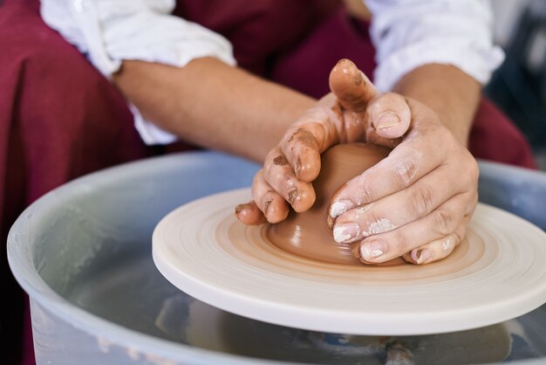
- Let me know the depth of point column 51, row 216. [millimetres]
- 894 mm
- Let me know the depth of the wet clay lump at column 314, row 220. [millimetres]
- 833 mm
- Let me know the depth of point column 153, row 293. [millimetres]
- 959 mm
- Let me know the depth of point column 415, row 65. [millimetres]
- 1151 mm
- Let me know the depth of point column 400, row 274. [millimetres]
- 801 mm
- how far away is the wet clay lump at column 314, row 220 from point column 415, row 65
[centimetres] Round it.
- 38 cm
